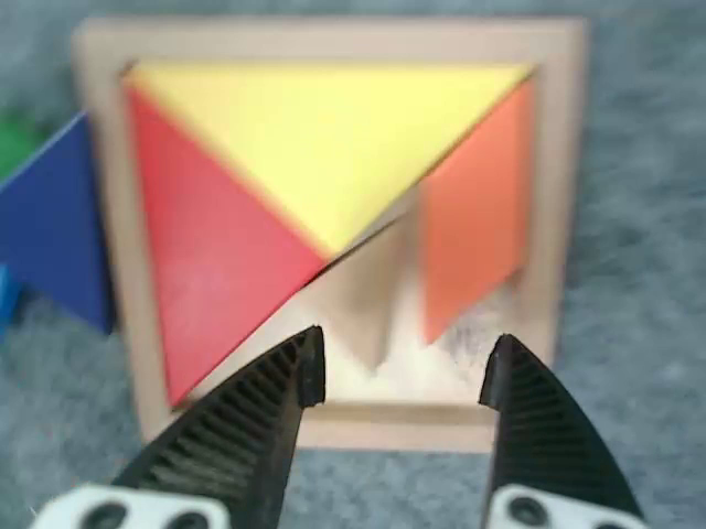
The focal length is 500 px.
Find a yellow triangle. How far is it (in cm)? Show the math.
Position in the image: (329, 140)
Opposite edges: (326, 254), (328, 64)
Span in the image = √((328 − 326)² + (254 − 64)²) = 190 px
True span ≈ 5.3 cm
Distance from the camera = focal length × true span / span in the image = 500 × 5.3 / 190 = 13.9 cm
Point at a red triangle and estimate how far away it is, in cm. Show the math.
Position in the image: (228, 263)
Opposite edges: (150, 245), (286, 226)
Span in the image = √((286 − 150)² + (245 − 226)²) = 137 px
True span ≈ 4.3 cm
Distance from the camera = focal length × true span / span in the image = 500 × 4.3 / 137 = 15.7 cm
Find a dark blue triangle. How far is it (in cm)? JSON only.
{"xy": [52, 247], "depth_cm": 15.0}
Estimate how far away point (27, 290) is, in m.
0.163
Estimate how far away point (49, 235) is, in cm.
14.9
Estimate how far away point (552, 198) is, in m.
0.139
